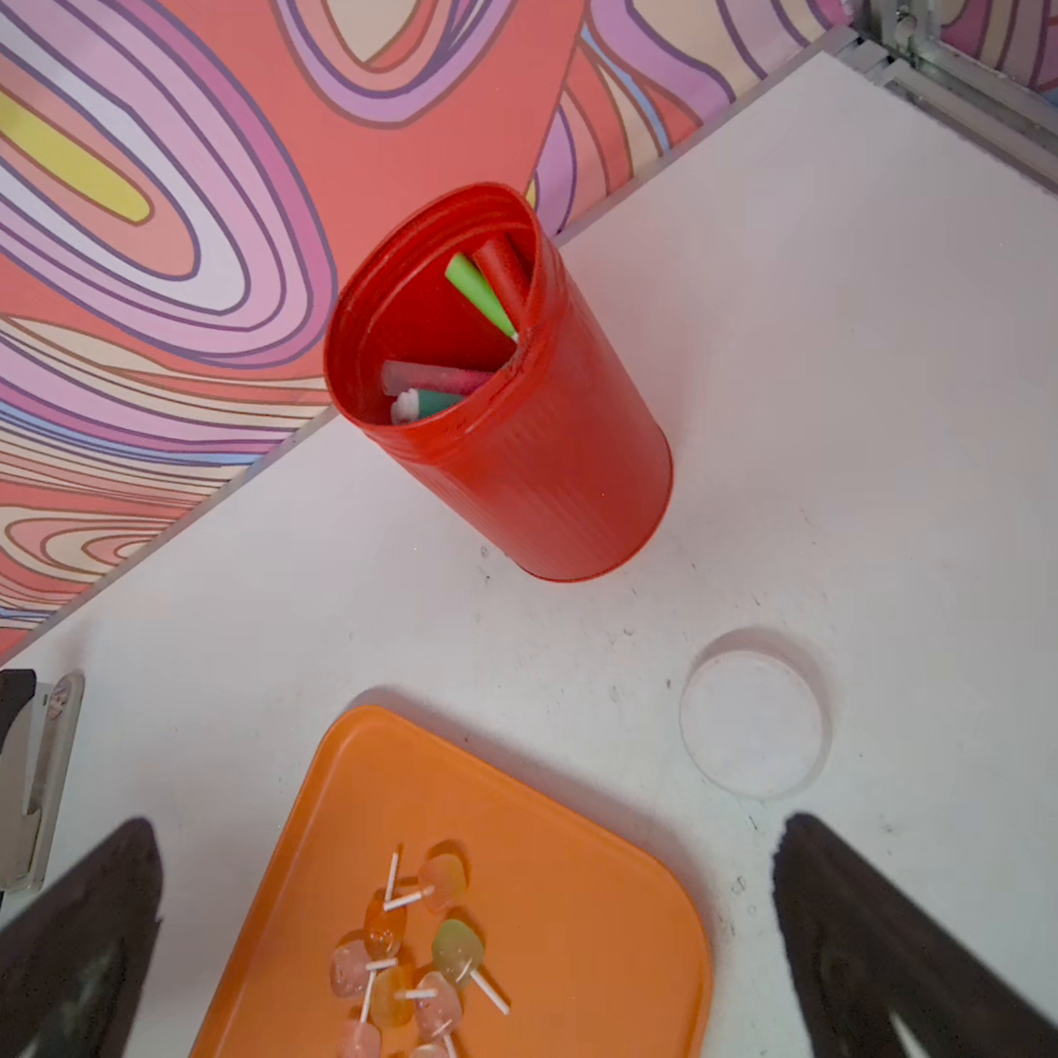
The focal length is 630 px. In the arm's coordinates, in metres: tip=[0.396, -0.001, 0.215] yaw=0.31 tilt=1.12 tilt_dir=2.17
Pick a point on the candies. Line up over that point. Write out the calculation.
Candies: pixel (457, 948)
Where the gripper would land: (741, 904)
Offset right in the image: about -0.124 m
Offset up in the image: about -0.015 m
Image right, in the arm's axes = (cos(yaw), sin(yaw)) = (cos(0.31), sin(0.31)) = (0.952, 0.305)
Image up, in the arm's axes = (-sin(yaw), cos(yaw)) = (-0.305, 0.952)
Move = offset right * image right + offset up * image up = -0.124 * (0.952, 0.305) + (-0.015) * (-0.305, 0.952) = (-0.113, -0.052) m
Goal = tip + move = (0.396, -0.001) + (-0.113, -0.052) = (0.283, -0.053) m
Distance to move = sqrt((-0.113)^2 + (-0.052)^2) = 0.124 m
Lined up to begin with (within 0.02 m)? 0.124 >= 0.02, so no
